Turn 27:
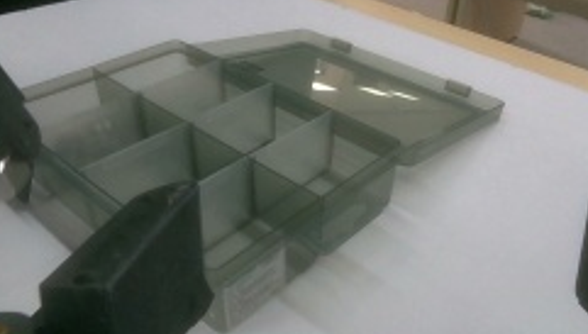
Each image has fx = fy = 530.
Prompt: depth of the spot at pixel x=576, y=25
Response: About 91 inches

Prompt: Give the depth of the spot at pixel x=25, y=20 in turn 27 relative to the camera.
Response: About 20 inches

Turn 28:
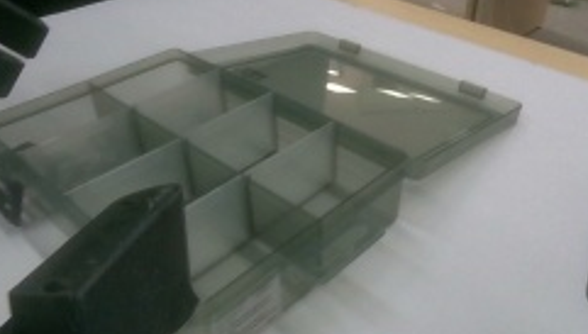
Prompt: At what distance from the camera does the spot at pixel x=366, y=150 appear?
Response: About 11 inches

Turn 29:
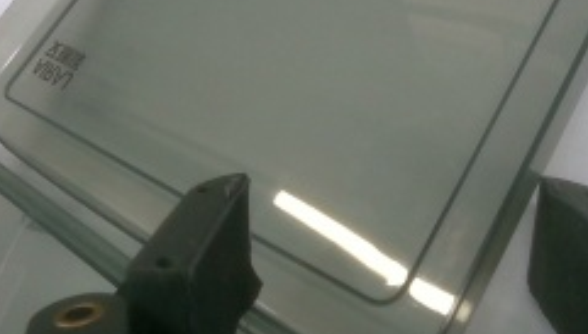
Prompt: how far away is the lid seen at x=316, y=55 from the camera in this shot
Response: About 6 inches

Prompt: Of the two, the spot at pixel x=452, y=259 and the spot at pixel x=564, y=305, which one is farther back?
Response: The spot at pixel x=452, y=259

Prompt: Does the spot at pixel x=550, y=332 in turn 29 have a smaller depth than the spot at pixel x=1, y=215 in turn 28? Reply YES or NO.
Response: YES

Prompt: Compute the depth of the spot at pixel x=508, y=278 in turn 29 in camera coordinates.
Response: About 4 inches

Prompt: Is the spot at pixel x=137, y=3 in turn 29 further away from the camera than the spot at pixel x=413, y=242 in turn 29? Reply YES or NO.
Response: YES

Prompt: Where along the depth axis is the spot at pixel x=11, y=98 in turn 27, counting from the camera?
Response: About 7 inches

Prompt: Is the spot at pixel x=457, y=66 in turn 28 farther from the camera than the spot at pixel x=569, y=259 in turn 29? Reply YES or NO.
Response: YES

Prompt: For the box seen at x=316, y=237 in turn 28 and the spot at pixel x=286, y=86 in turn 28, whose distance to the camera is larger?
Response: The spot at pixel x=286, y=86 in turn 28

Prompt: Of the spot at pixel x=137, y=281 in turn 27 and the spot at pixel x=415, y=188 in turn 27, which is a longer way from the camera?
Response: The spot at pixel x=415, y=188 in turn 27

